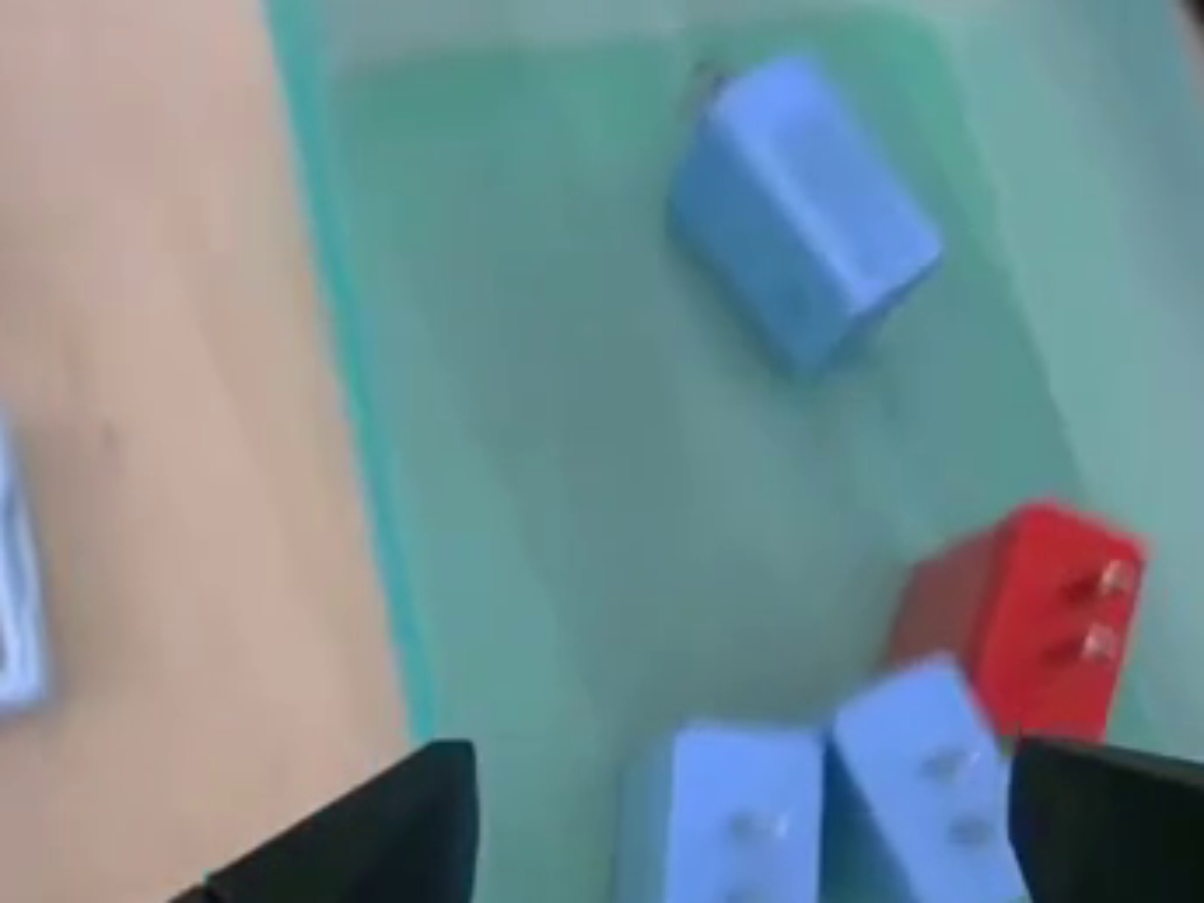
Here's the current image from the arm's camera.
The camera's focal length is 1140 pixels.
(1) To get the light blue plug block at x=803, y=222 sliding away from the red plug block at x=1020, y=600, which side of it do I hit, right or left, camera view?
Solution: right
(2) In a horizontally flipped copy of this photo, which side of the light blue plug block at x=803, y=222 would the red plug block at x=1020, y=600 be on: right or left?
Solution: left
